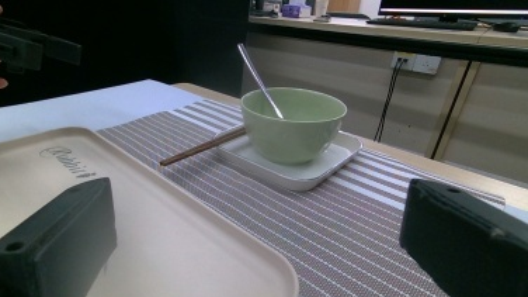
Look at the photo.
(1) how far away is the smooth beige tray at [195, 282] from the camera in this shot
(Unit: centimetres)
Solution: 21.6 cm
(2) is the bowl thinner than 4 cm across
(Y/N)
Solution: N
